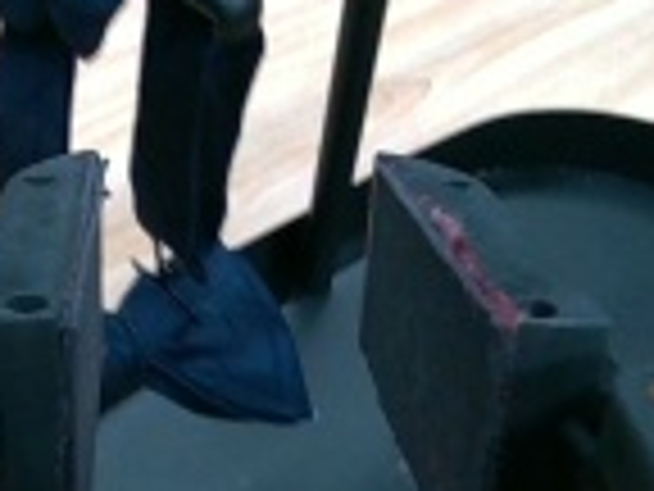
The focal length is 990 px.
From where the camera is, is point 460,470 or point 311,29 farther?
point 311,29

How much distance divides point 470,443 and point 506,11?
0.43 meters

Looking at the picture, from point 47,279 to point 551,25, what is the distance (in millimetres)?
440

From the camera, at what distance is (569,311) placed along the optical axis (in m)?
0.08

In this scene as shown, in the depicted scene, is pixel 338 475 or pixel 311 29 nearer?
pixel 338 475

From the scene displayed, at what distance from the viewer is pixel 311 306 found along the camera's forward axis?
351mm

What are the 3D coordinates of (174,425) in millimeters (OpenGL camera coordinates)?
(-49, -57, -312)

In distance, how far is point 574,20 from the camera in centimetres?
49.1

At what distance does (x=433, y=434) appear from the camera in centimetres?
9.2

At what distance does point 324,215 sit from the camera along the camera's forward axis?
325 millimetres

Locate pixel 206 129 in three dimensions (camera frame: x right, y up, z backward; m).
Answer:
(-0.021, 0.020, -0.170)

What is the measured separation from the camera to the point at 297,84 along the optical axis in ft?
1.44

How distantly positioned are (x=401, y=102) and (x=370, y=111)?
0.053 feet

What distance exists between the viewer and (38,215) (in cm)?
8.8

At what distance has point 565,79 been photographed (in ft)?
1.51

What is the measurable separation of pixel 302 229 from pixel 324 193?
0.92 inches

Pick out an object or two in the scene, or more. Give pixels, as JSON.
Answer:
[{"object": "blue cloth", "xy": [188, 138]}]
